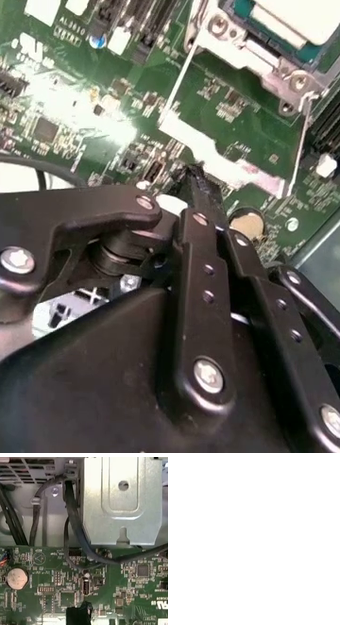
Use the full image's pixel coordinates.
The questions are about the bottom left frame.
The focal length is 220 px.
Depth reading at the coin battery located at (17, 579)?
about 20.2 centimeters

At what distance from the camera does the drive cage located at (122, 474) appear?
about 13.1 centimeters

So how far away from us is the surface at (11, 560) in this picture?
about 20.4 centimeters

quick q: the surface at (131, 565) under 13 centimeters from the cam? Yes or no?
no

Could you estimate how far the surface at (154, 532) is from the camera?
about 13.5 centimeters

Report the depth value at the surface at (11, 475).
about 17.4 centimeters

